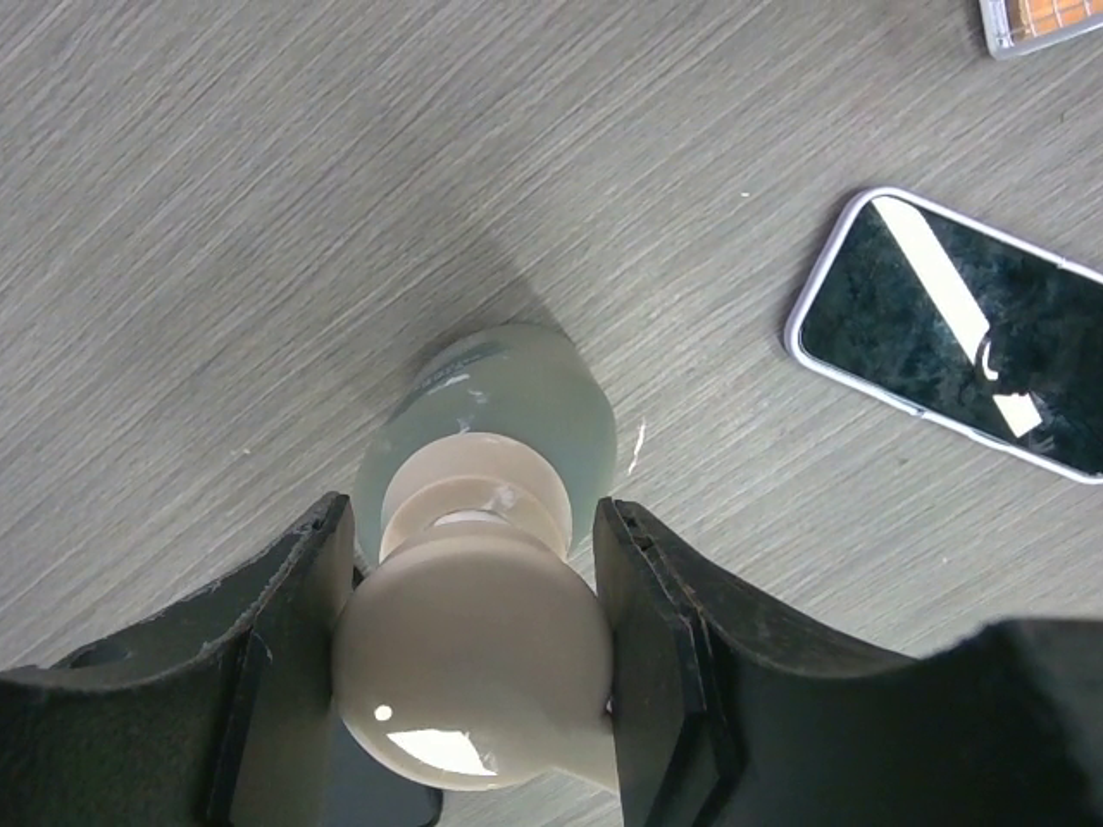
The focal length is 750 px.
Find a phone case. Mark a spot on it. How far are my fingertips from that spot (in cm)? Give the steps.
Where the fingertips would meet: pixel (483, 507), depth ≈ 14.9 cm
Phone case: pixel (807, 360), depth ≈ 30.1 cm
Ahead = object depth − fingertip depth = 30.1 − 14.9 = 15.2 cm
Right of the fingertips ≈ 12.8 cm
Down from the fingertips ≈ -4.0 cm
Distance = √(ahead² + right² + down²) = √(15.2² + 12.8² + (-4.0)²) = 20.3 cm
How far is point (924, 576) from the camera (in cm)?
33.3
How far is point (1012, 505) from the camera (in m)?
0.321
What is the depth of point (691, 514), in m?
0.333
